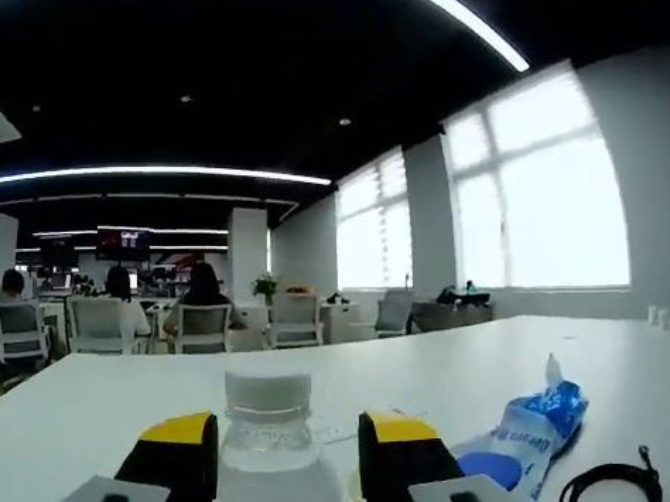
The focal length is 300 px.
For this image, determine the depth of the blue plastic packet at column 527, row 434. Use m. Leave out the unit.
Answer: 0.25
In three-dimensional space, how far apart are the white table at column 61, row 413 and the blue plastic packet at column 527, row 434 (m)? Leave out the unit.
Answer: 0.67
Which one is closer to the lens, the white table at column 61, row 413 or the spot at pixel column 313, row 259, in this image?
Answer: white table at column 61, row 413
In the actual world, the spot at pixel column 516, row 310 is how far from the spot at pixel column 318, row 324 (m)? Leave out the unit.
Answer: 1.91
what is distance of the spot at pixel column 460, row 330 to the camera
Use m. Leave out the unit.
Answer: 1.24
